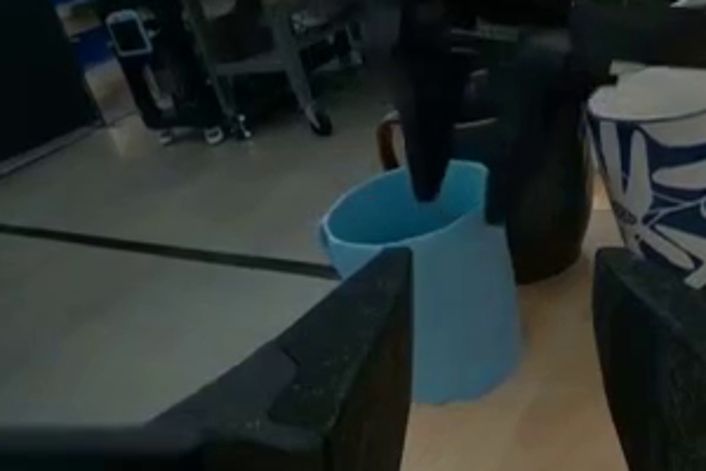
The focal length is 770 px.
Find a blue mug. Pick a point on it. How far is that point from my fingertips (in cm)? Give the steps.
Where the fingertips would meet: pixel (517, 289), depth ~ 11.0 cm
Blue mug: pixel (467, 314), depth ~ 35.7 cm
Forward = object depth - fingertip depth = 35.7 - 11.0 = 24.7 cm
Right of the fingertips ~ -0.1 cm
Down from the fingertips ~ 5.5 cm
Total distance = sqrt(forward**2 + right**2 + down**2) = sqrt(24.7**2 + (-0.1)**2 + 5.5**2) = 25.3 cm
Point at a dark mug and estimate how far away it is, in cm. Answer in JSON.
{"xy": [549, 215], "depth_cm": 43.4}
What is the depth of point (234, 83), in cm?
405.5
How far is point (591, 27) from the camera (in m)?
0.264
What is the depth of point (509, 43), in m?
0.300
